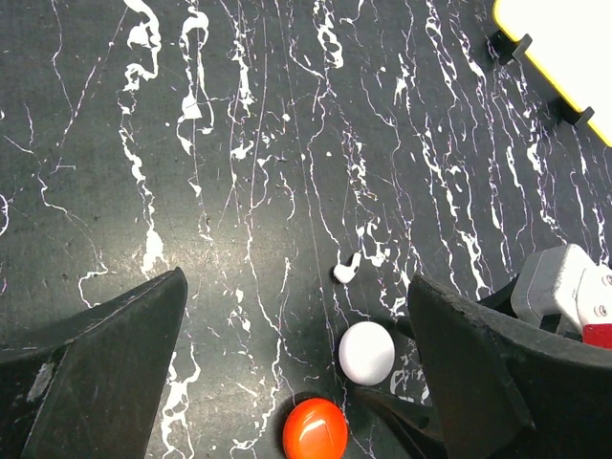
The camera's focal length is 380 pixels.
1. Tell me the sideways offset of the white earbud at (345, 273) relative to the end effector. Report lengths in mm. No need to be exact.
39 to the right
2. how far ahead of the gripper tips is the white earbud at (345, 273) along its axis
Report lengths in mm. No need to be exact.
91
